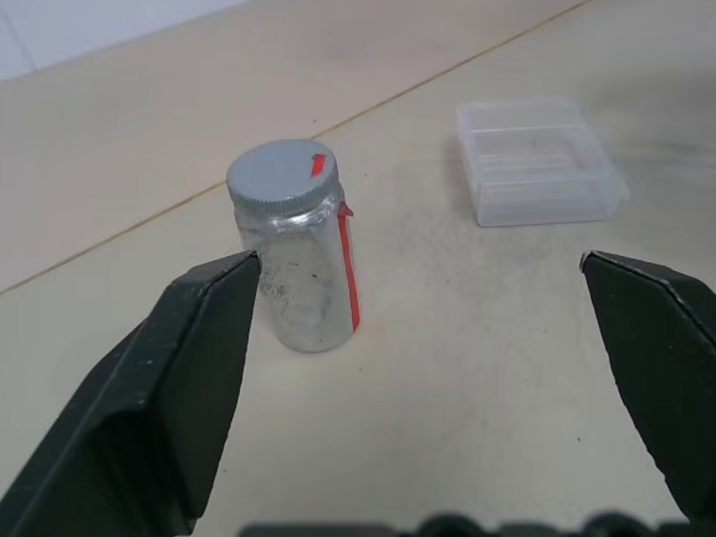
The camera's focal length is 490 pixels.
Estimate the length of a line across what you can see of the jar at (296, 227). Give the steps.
True size ≈ 11.4 cm
Endpoints: (272, 142), (332, 349)
Size in pixels = √((332 − 272)² + (349 − 142)²) = 216 px
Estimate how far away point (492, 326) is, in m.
0.272
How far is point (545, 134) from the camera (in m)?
0.395
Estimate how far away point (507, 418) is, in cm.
23.2
